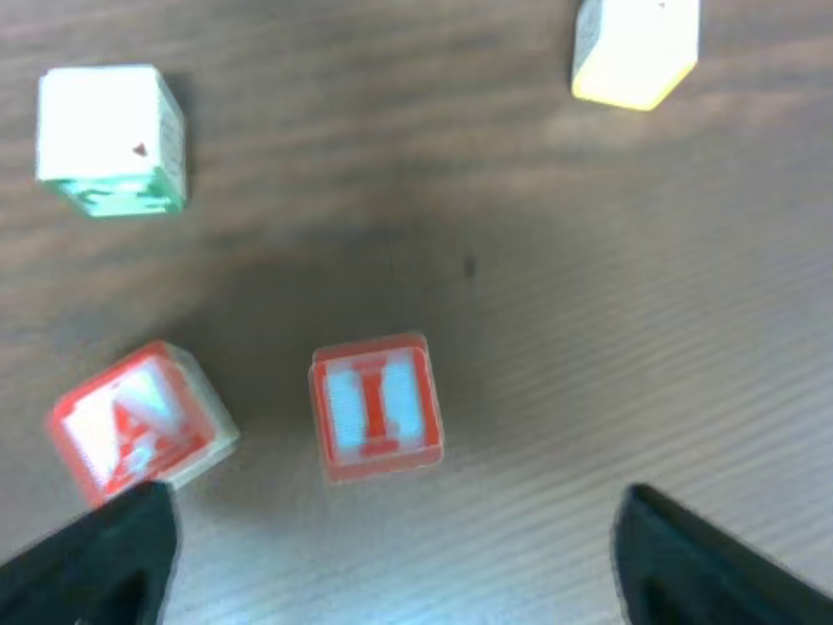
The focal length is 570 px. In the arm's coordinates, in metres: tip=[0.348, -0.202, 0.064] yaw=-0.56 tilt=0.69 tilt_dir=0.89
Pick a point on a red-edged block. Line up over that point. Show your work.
Red-edged block: pixel (380, 436)
Spot straight below the gripper: (362, 484)
Offset right in the picture ~ 0.002 m
Offset up in the picture ~ 0.013 m
Picture right, in the arm's axes = (cos(yaw), sin(yaw)) = (cos(-0.56), sin(-0.56)) = (0.847, -0.531)
Picture up, in the arm's axes = (-sin(yaw), cos(yaw)) = (0.531, 0.847)
Move = offset right * picture right + offset up * picture up = 0.002 * (0.847, -0.531) + 0.013 * (0.531, 0.847) = (0.009, 0.010) m
Goal = tip + move = (0.348, -0.202) + (0.009, 0.010) = (0.357, -0.192) m
Distance to move = sqrt(0.009**2 + 0.010**2) = 0.013 m
Lined up before the move (within 0.02 m)? 0.013 < 0.02, so yes
